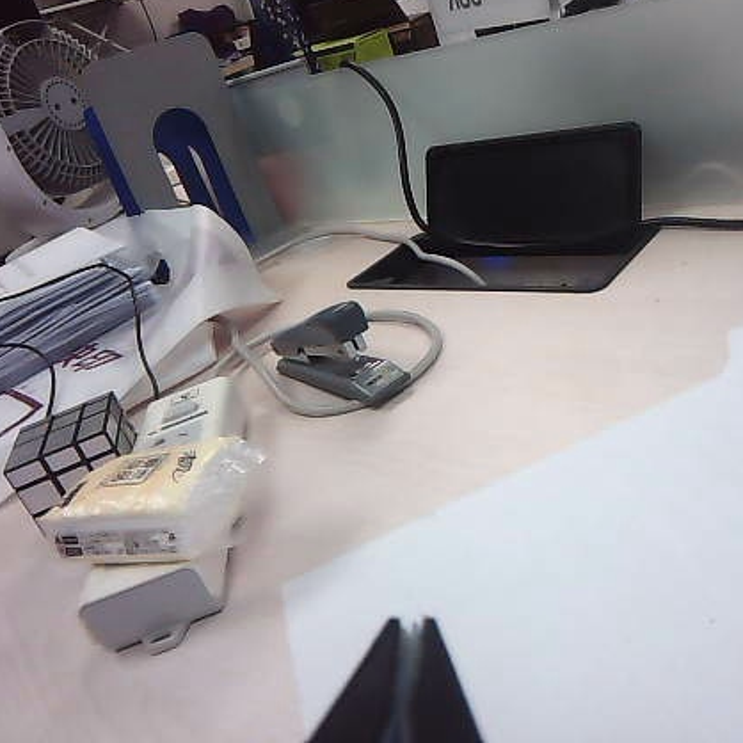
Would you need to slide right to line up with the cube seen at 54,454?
No
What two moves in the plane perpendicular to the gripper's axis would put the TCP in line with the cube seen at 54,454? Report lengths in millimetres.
237 to the left; 222 down
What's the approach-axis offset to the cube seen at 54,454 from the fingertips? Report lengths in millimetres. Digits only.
279
